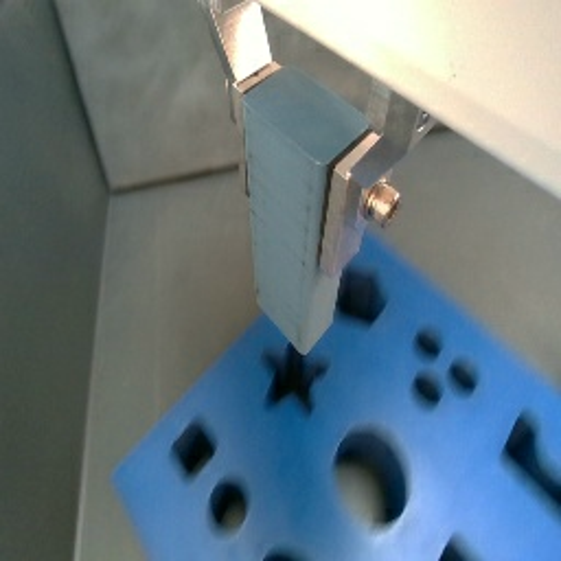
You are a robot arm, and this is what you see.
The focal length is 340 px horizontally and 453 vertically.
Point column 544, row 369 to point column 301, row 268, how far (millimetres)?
About 263 millimetres apart.

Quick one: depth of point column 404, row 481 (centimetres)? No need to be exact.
Maybe 20 centimetres.

